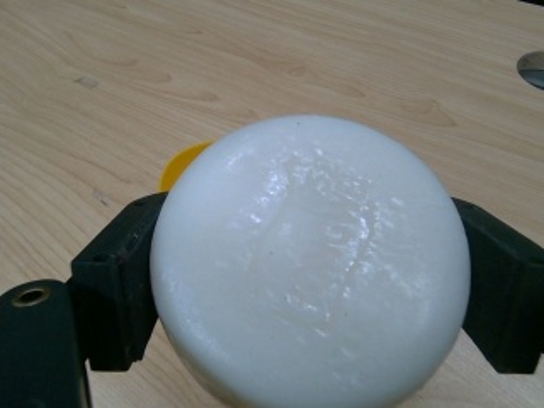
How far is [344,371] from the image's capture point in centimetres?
6.2

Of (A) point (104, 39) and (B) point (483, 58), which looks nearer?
(B) point (483, 58)

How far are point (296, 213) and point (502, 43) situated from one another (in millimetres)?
325

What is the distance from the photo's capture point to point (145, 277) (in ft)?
0.250

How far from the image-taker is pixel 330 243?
0.070 m

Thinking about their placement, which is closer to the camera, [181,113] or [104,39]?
[181,113]

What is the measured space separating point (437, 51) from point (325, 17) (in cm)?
10.4

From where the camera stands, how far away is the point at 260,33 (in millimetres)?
330

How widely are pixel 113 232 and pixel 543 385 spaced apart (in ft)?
0.657

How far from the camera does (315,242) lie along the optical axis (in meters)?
0.070

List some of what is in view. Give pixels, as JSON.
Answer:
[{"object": "orange bowl", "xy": [182, 164]}]

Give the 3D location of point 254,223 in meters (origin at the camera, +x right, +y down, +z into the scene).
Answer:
(-0.003, 0.004, 0.072)

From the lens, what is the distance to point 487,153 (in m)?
0.244

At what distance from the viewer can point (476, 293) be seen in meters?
0.078

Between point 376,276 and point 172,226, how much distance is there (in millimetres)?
41

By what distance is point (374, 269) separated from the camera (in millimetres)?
68

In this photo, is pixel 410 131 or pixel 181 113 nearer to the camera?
pixel 410 131

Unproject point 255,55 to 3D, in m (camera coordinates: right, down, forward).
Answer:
(-0.014, -0.126, 0.313)
